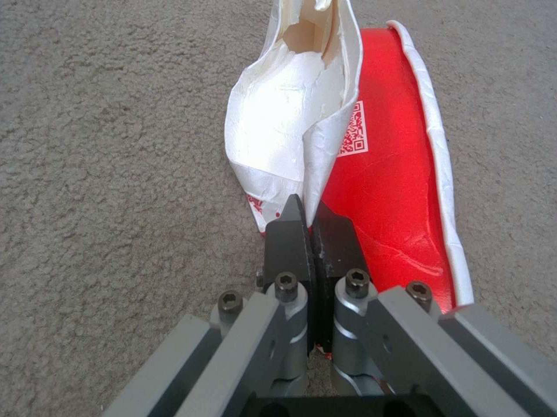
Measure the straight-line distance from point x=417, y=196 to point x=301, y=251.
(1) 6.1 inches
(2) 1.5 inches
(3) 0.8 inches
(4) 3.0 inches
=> (4)
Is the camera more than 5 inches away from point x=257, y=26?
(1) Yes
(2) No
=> (1)
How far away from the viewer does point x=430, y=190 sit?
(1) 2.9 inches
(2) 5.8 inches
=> (2)
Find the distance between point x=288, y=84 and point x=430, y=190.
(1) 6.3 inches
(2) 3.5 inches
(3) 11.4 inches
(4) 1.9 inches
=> (2)
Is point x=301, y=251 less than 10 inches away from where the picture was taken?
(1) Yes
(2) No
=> (1)
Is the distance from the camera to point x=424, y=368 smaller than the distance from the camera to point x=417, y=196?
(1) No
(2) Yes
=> (2)
